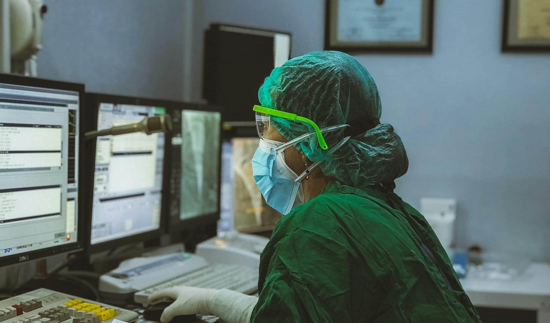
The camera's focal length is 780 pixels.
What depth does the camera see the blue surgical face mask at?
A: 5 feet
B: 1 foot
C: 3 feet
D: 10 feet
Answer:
A
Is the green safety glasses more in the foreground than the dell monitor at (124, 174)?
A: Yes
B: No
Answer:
A
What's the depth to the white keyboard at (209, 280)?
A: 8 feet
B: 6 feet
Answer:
B
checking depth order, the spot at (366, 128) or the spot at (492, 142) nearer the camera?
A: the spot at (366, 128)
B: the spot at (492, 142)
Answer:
A
